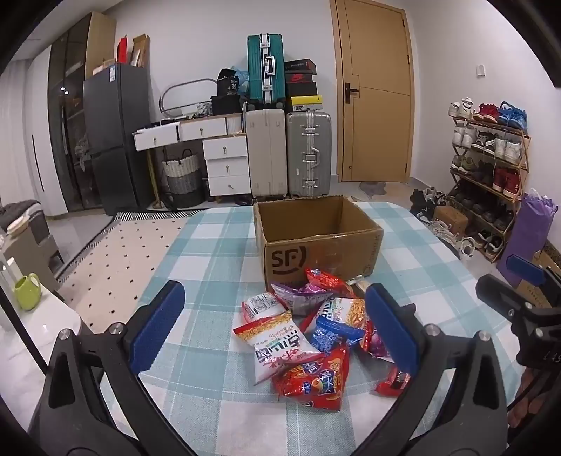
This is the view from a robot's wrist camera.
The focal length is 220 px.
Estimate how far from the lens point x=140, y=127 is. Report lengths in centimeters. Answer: The distance between the lens and point x=140, y=127 is 167.6 cm.
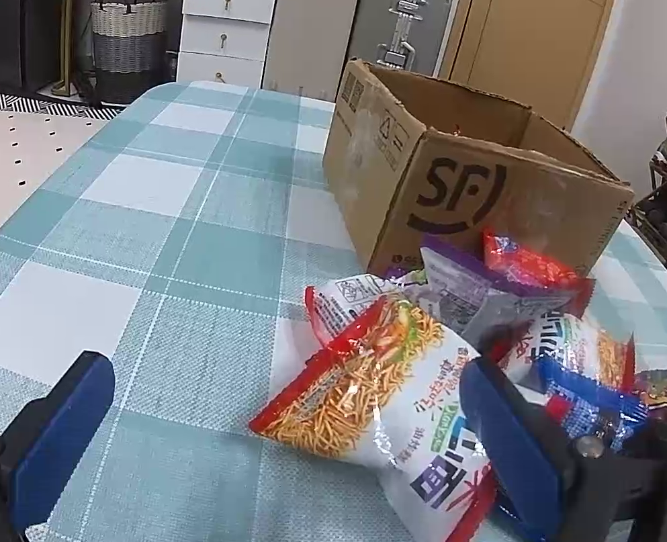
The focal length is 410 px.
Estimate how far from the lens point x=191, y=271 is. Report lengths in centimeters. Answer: The distance between the lens and point x=191, y=271 is 22.8 cm.
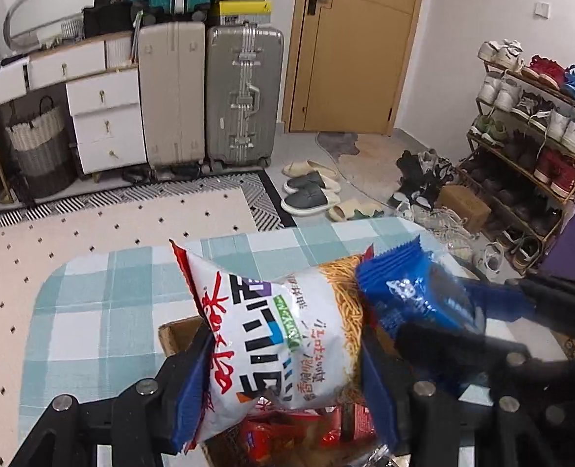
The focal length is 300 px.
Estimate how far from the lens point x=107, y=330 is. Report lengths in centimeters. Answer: The distance between the lens and point x=107, y=330 is 32.0 cm.
